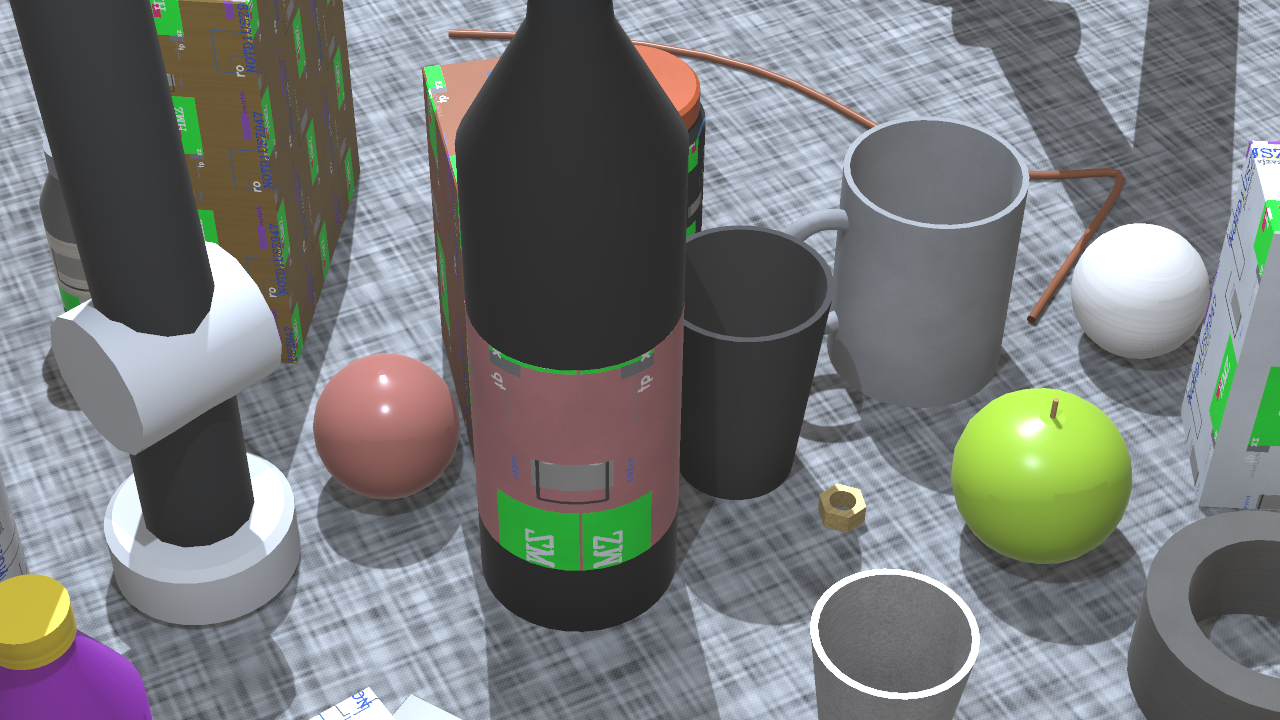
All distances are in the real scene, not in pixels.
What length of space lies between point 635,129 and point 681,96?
0.860ft

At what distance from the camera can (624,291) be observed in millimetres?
776

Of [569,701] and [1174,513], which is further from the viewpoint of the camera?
[1174,513]

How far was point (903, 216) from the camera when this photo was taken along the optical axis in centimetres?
103.3

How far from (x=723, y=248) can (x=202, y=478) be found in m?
0.254

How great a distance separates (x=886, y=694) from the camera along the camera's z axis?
0.778 meters

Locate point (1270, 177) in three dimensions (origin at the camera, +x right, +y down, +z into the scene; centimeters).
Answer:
(26.7, -7.7, 87.7)

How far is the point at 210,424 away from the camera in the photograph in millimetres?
849

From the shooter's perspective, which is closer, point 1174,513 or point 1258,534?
point 1258,534

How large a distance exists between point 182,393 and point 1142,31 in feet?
2.246

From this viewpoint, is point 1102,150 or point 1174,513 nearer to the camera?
point 1174,513

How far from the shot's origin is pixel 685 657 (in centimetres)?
89.2

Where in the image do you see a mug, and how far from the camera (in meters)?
(917,275), 0.952 meters

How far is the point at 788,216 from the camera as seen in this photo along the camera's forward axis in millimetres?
1117

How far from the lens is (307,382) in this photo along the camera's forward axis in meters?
1.017

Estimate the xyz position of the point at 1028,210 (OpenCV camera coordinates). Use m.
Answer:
(0.211, -0.081, 1.123)

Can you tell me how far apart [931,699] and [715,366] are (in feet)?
0.610

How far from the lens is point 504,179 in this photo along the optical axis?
748 millimetres
